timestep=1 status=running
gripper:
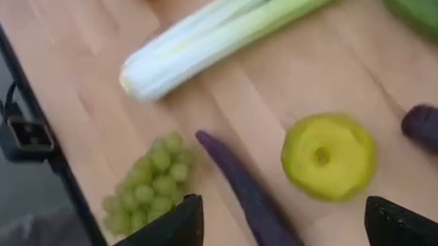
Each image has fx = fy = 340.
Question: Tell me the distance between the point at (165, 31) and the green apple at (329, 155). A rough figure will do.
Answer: 242 mm

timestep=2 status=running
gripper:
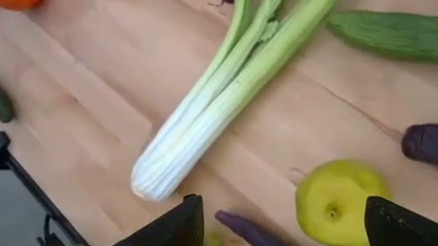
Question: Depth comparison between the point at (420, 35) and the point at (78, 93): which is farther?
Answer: the point at (78, 93)

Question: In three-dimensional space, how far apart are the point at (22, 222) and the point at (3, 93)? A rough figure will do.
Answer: 201 mm

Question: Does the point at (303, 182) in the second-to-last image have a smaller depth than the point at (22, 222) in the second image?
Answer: yep

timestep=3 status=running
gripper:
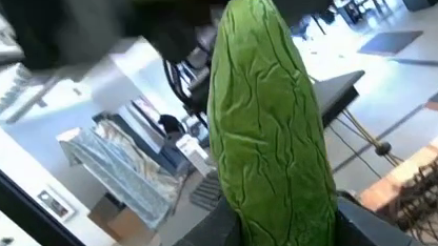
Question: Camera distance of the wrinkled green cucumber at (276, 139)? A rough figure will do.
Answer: 84 mm

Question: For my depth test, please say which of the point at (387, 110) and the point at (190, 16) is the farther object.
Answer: the point at (387, 110)

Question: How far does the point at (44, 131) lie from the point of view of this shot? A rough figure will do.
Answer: 5303 mm

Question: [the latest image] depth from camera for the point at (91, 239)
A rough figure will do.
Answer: 5355 mm

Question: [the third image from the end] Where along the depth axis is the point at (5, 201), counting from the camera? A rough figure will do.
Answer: 1740 mm

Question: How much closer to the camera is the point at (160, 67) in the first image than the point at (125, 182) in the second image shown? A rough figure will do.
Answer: 95 mm

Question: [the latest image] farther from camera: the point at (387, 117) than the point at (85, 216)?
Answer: nope

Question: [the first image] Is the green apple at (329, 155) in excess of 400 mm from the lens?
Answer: nope

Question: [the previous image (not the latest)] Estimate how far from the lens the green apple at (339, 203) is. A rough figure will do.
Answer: 240 mm

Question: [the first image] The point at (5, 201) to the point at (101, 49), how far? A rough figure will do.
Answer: 1647 mm

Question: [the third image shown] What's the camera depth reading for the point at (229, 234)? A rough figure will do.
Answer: 76 mm

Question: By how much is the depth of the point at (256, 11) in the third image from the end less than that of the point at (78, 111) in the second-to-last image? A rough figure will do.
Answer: 169 mm

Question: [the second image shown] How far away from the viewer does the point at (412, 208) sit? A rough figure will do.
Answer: 264 mm

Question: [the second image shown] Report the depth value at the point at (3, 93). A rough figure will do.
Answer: 569 mm

